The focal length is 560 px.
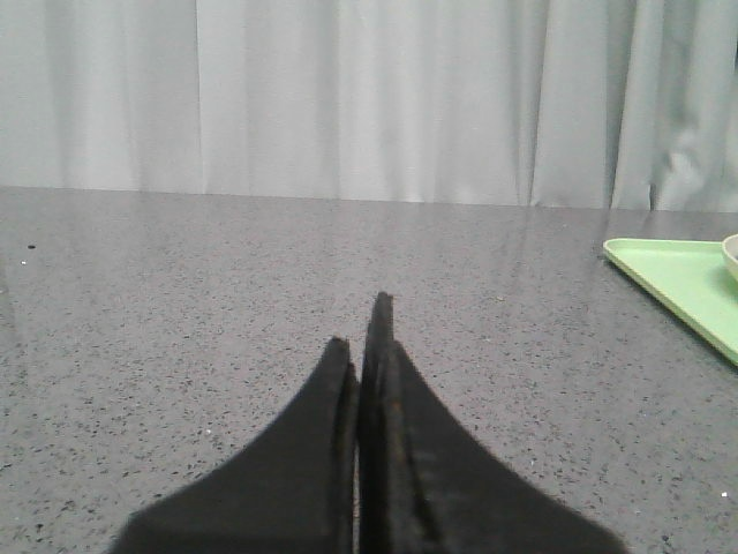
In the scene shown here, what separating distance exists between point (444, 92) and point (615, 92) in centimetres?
21.9

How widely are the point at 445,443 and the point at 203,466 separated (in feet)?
0.673

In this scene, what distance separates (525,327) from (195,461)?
9.57 inches

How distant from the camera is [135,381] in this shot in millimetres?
318

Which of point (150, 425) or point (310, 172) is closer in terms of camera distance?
point (150, 425)

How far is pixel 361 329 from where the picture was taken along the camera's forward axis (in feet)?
1.278

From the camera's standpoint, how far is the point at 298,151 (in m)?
0.758

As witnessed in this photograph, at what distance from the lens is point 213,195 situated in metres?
0.772

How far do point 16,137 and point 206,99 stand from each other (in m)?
0.260

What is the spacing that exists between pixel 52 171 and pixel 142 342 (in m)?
0.518

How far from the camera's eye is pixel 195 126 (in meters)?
0.745

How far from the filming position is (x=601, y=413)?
0.304m

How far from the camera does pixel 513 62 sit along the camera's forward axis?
2.379 feet

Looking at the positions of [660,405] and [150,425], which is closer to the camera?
[150,425]

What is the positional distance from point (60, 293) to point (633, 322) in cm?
42.9

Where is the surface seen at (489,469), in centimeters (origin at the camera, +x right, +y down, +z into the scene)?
(1.5, 2.8, 7.3)

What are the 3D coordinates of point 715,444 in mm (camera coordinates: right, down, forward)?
(171, 96, 282)

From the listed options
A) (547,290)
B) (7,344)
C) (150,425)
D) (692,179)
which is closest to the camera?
(150,425)

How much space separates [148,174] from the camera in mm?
766

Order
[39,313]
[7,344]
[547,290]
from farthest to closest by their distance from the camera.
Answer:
1. [547,290]
2. [39,313]
3. [7,344]

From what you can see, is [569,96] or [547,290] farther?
[569,96]

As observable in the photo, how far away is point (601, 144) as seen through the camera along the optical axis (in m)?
0.754

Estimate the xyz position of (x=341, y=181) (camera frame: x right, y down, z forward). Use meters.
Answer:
(-0.038, -0.095, 0.771)
